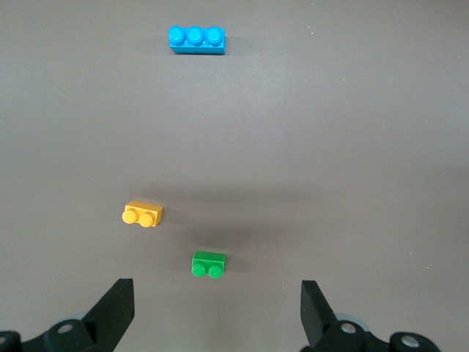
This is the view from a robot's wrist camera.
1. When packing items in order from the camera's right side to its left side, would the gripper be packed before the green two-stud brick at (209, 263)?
yes
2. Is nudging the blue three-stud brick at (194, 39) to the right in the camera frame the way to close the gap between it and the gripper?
yes
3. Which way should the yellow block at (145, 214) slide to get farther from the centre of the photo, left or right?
left
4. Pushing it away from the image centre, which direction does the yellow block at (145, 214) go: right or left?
left
